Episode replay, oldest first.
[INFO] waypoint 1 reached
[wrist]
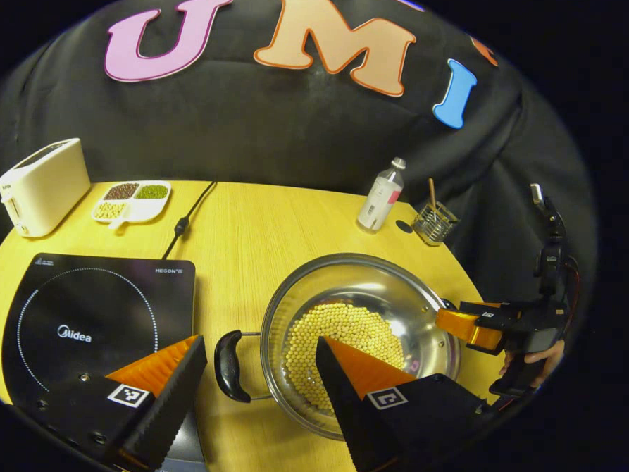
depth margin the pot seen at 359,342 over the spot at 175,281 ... 4.8 centimeters
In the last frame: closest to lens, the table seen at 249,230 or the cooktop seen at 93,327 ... the cooktop
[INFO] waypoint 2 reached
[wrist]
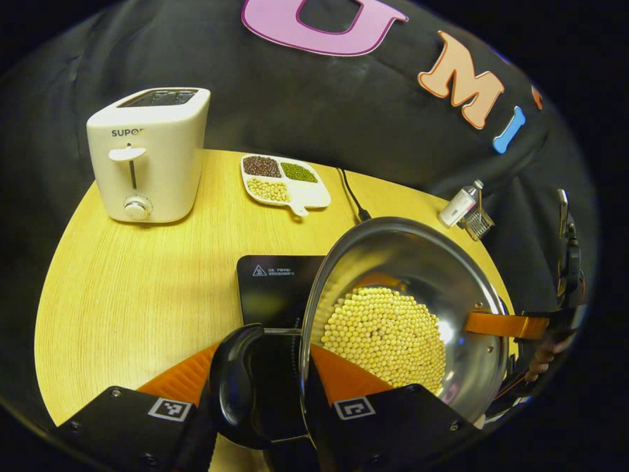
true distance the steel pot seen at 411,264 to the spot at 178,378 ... 24.3 centimeters
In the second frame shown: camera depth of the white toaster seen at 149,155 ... 14.8 centimeters
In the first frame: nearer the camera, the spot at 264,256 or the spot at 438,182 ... the spot at 264,256
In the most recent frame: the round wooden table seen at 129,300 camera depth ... 15.4 centimeters
